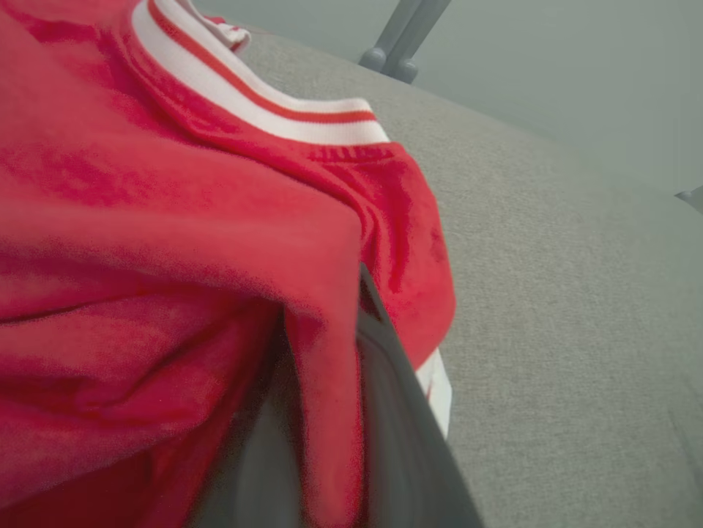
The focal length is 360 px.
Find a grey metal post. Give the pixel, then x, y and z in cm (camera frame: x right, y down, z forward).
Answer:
(398, 37), at (7.5, -35.8, 55.6)

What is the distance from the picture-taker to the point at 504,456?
7.06 inches

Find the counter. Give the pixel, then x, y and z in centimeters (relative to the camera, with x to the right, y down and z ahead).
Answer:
[584,293], at (16.7, 2.1, 27.0)

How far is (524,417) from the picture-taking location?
19.5 centimetres

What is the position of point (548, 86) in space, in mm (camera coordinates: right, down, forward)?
(358, -324, 662)

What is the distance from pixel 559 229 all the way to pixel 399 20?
1.393ft

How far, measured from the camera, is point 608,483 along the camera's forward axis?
8.04 inches

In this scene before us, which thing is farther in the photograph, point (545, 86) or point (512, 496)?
point (545, 86)

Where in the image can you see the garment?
(72, 219)

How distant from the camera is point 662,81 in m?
0.664

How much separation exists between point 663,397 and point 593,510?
0.121 meters

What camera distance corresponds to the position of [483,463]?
0.566 feet

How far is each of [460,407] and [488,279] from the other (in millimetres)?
82

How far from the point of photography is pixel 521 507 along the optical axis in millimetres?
173

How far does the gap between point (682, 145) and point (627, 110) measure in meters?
0.221

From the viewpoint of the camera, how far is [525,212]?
285 mm

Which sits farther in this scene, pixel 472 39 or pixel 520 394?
pixel 472 39

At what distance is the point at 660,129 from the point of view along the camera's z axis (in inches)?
30.52

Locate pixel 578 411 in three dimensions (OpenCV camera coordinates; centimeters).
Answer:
(12.9, 8.4, 21.4)

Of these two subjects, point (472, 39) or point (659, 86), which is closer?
point (472, 39)
